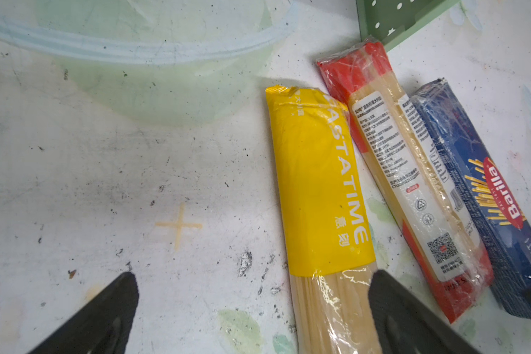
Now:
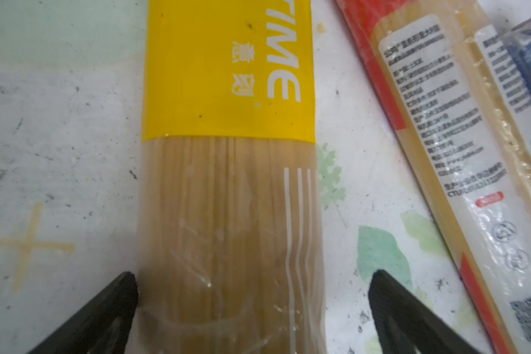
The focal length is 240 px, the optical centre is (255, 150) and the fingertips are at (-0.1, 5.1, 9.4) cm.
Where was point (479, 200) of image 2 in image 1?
[407, 189]
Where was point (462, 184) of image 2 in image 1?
[399, 181]
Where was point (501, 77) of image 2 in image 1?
[412, 123]
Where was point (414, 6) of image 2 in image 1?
[367, 86]
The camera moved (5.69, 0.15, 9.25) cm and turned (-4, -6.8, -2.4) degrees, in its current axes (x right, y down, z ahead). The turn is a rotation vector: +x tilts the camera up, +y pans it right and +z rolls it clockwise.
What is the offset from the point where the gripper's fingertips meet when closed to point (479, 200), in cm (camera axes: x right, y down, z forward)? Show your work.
Same point in image 1: (407, 189)
Lens distortion: small
Without the rotation = (407, 189) rotated by (4, 6.8, 2.4) degrees = (447, 182)
Parallax in x = 447 - 479 = -32 px
Pixels from centre = 447 - 255 = 192 px
Depth = (focal length * move right - pixels from centre * move ahead) / parallax = (240 * 5.69 - 192 * 9.25) / (-32) = (1365.6 - 1776) / (-32) = -410.4 / (-32) = 12.8 cm
Right of the camera ~ 12.1 cm
Down from the camera ~ 2.5 cm
From the fingertips = (right, down, depth) - fingertips = (12.1, 2.5, 12.8) - (-0.1, 5.1, 9.4) = (12.2, -2.6, 3.4) cm
Is that point where the fingertips would close? no
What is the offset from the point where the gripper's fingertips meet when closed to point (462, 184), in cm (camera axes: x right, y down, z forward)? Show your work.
Same point in image 1: (399, 181)
Lens distortion: small
Without the rotation = (399, 181) rotated by (4, 6.8, 2.4) degrees = (438, 173)
Parallax in x = 438 - 462 = -24 px
Pixels from centre = 438 - 255 = 183 px
Depth = (focal length * move right - pixels from centre * move ahead) / parallax = (240 * 5.69 - 183 * 9.25) / (-24) = (1365.6 - 1692.75) / (-24) = -327.15 / (-24) = 13.6 cm
Right of the camera ~ 11.9 cm
Down from the camera ~ 1.8 cm
From the fingertips = (right, down, depth) - fingertips = (11.9, 1.8, 13.6) - (-0.1, 5.1, 9.4) = (12.0, -3.3, 4.2) cm
Is that point where the fingertips would close? no
